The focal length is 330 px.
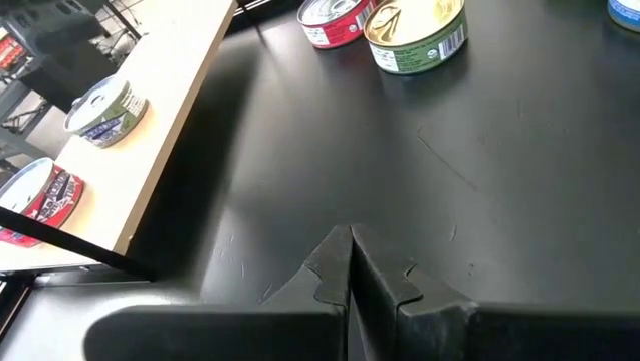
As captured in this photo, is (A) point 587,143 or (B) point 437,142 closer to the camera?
(A) point 587,143

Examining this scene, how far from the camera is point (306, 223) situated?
0.240 m

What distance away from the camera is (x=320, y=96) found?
31.8 cm

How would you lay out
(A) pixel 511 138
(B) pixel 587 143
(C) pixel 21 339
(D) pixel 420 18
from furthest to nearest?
(C) pixel 21 339, (D) pixel 420 18, (A) pixel 511 138, (B) pixel 587 143

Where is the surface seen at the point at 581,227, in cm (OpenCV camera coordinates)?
(13.4, 2.4, 16.4)

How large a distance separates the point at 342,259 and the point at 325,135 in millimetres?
214

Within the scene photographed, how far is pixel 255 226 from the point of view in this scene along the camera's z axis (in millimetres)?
259

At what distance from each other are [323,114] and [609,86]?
0.669 ft

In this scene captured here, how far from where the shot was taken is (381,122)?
26.4 cm

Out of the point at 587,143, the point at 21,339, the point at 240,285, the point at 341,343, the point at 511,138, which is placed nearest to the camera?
the point at 341,343

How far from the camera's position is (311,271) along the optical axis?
7.1 centimetres

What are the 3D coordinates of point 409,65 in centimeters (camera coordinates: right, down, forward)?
(7.5, -9.6, 27.2)

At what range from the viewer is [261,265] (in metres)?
0.236

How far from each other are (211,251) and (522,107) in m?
0.254

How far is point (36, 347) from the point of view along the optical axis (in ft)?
0.956

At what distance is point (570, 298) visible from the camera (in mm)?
150

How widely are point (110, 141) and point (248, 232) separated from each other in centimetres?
20.9

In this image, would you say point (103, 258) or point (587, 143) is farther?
point (103, 258)

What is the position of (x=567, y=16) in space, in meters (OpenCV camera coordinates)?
(0.187, -0.124, 0.244)

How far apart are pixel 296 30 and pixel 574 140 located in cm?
33.1

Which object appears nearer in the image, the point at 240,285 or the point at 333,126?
the point at 240,285

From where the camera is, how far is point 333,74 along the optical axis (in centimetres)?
32.9

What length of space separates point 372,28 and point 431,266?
21.4cm
